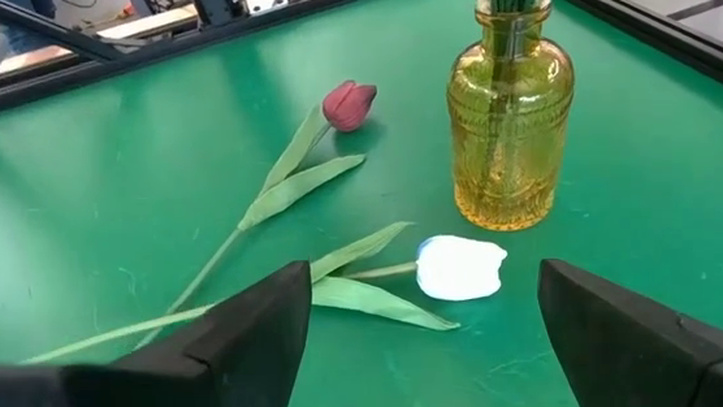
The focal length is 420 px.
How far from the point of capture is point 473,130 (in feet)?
0.71

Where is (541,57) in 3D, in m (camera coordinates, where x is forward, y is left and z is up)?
(0.196, -0.085, 0.069)

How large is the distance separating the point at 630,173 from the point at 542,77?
12.3cm

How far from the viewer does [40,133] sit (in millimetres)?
465

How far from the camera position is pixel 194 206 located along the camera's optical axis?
33.0cm

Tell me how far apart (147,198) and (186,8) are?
372mm

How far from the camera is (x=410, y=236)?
0.880 ft

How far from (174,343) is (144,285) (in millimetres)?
251

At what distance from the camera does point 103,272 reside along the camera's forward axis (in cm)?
30.1

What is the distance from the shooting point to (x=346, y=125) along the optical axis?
34.2cm

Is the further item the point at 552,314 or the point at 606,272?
the point at 606,272

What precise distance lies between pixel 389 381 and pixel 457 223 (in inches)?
4.25

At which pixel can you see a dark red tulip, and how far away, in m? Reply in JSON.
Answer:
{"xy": [349, 104], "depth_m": 0.337}

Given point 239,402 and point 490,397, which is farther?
point 490,397

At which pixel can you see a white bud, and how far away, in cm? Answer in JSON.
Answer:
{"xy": [462, 265], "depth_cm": 22.2}

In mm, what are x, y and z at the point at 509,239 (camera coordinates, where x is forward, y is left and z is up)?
(251, -89, -22)

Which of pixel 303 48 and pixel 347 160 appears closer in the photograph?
pixel 347 160

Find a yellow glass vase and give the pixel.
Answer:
[511, 115]

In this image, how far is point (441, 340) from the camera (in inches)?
8.59

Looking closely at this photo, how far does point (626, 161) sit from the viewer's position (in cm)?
27.4
